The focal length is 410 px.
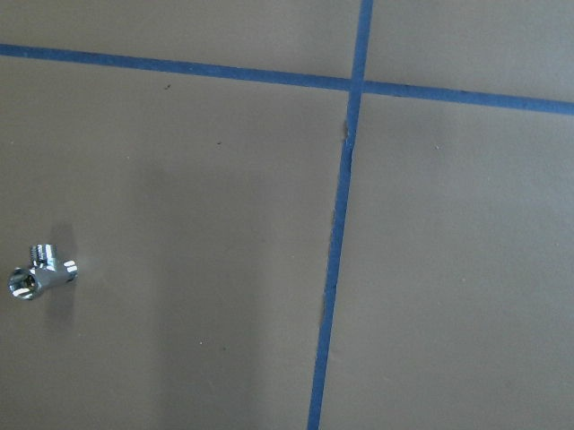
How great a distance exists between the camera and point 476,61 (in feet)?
1.121

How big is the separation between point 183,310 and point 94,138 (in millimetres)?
170

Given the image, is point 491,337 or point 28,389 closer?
point 491,337

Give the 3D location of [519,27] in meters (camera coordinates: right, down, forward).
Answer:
(0.190, -0.153, 0.338)

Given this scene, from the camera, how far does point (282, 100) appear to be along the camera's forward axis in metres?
0.352

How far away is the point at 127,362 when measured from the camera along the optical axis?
1.214 feet

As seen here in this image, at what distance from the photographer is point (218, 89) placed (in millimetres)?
354

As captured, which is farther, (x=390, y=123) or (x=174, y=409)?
(x=174, y=409)

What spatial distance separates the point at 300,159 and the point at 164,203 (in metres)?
0.124

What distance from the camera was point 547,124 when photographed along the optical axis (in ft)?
1.119

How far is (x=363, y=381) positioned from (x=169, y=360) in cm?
17.1

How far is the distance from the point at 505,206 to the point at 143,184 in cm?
30.9

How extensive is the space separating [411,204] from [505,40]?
15.4cm

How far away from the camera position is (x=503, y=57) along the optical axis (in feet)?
1.116

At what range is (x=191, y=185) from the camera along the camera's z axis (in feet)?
1.179

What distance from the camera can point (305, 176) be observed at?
0.354m

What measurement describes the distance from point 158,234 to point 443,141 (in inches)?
10.09

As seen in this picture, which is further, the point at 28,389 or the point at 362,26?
the point at 28,389

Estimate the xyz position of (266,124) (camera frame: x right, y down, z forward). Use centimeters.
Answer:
(-1.8, -7.6, 35.3)

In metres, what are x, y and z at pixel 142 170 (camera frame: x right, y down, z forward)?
(-0.127, -0.037, 0.361)

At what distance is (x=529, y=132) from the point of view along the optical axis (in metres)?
0.342
